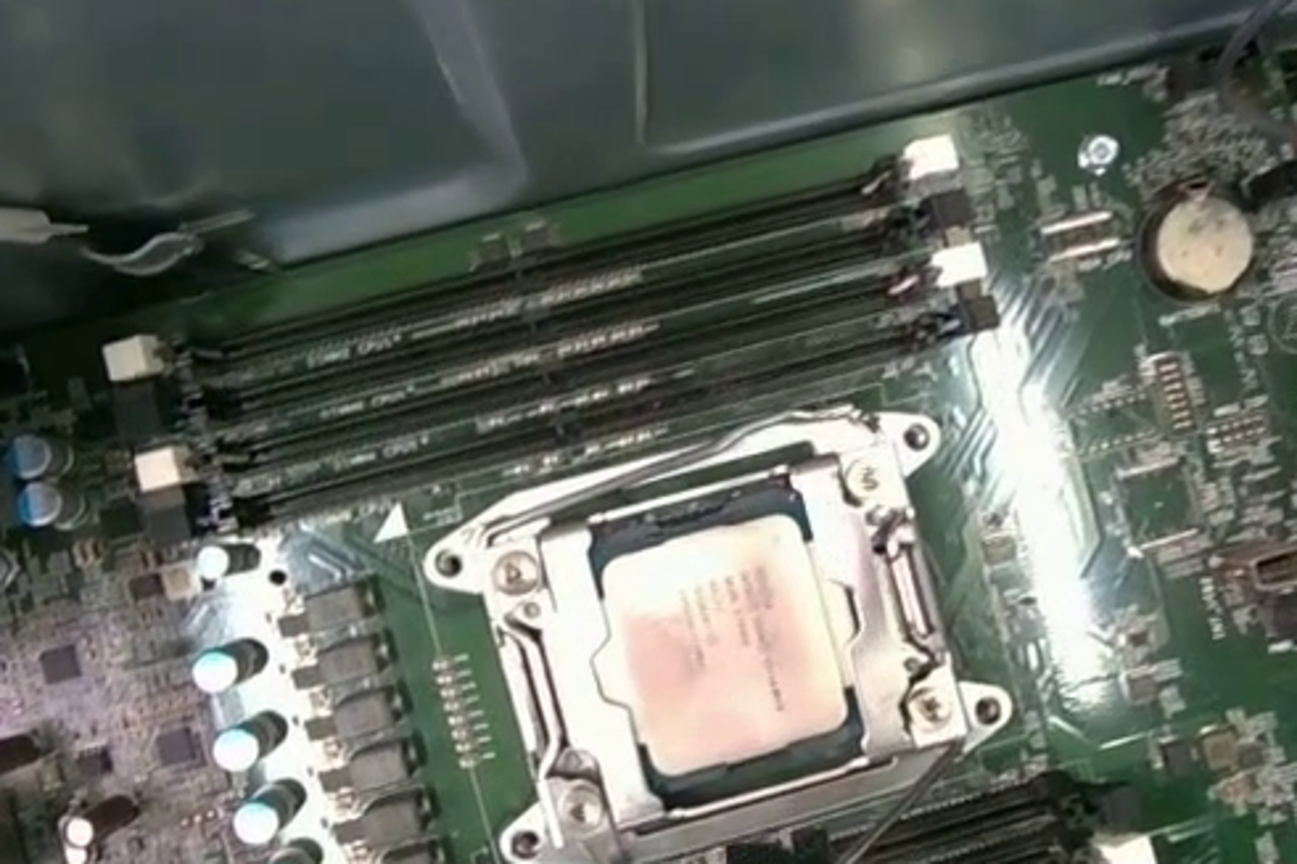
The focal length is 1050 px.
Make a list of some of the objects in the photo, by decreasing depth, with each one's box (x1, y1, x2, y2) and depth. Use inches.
- black RAM slot: [219, 283, 903, 473]; 8.0 in
- black RAM slot: [198, 161, 901, 362]; 8.0 in
- black RAM slot: [206, 233, 911, 415]; 7.9 in
- cylindrical capacitor: [193, 542, 262, 584]; 7.5 in
- cylindrical capacitor: [190, 639, 269, 695]; 7.5 in
- cylindrical capacitor: [232, 779, 306, 848]; 7.5 in
- cylindrical capacitor: [211, 713, 288, 772]; 7.5 in
- cylindrical capacitor: [3, 433, 74, 484]; 7.4 in
- cylindrical capacitor: [16, 481, 90, 528]; 7.4 in
- cylindrical capacitor: [61, 795, 140, 851]; 7.3 in

